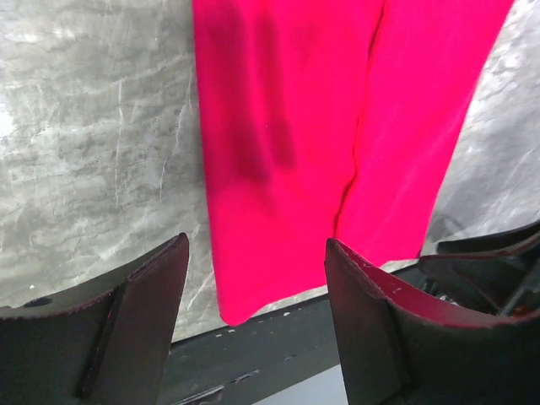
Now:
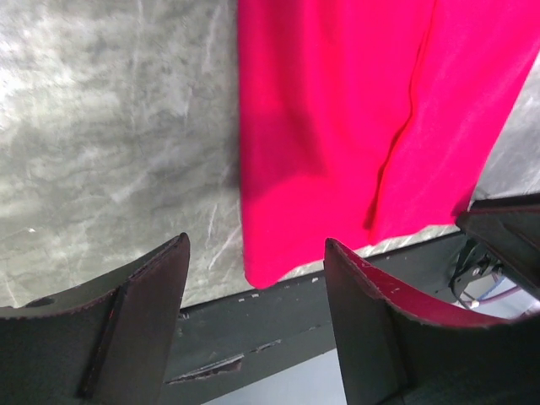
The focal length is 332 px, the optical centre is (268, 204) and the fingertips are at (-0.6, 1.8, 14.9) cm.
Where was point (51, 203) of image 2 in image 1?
[49, 264]
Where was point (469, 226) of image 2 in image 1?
[426, 268]
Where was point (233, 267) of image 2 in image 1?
[209, 306]
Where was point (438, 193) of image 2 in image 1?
[392, 234]
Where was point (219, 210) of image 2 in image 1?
[194, 260]
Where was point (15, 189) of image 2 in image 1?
[19, 255]
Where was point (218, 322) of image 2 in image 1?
[199, 356]
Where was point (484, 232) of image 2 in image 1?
[439, 274]
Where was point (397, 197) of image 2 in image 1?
[353, 240]
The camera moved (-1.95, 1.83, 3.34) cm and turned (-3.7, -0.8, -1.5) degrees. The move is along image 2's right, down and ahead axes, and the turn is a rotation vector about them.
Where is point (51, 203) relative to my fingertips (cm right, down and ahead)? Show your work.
In image 1: (49, 264)
Lens distortion: small
With the camera's turn undone = (49, 264) rotated by (3.7, 0.8, 1.5) degrees = (56, 236)
Shift in y = 236 − 203 = 33 px
Pixels from centre = 236 − 204 = 32 px
Depth = (focal length × move down − pixels from centre × move ahead) / shift = (332 × 1.83 − 32 × 3.34) / 33 = (607.56 − 106.88) / 33 = 500.68 / 33 = 15.2 cm
Right of the camera ≈ -10.1 cm
Down from the camera ≈ 0.0 cm
Offset = (right, down, depth) − fingertips = (-10.1, 0.0, 15.2) − (-0.6, 1.8, 14.9) = (-9.5, -1.8, 0.3) cm
Between the fingers? no
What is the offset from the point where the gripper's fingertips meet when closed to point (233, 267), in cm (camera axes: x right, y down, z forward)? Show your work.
In image 1: (209, 306)
Lens distortion: small
With the camera's turn undone = (209, 306) rotated by (3.7, 0.8, 1.5) degrees = (212, 281)
Shift in x = 212 − 233 = -21 px
Pixels from centre = 212 − 268 = -56 px
Depth = (focal length × move right − pixels from centre × move ahead) / shift = (332 × (-1.95) − (-56) × 3.34) / (-21) = (-647.4 − (-187.04)) / (-21) = -460.36 / (-21) = 21.9 cm
Right of the camera = (x − centre x) × depth / focal length = (233 − 268) × 21.9 / 332 = -2.3 cm
Down from the camera = (y − centre y) × depth / focal length = (267 − 204) × 21.9 / 332 = 4.2 cm
Offset = (right, down, depth) − fingertips = (-2.3, 4.2, 21.9) − (-0.6, 1.8, 14.9) = (-1.7, 2.4, 7.0) cm
Between the fingers? no
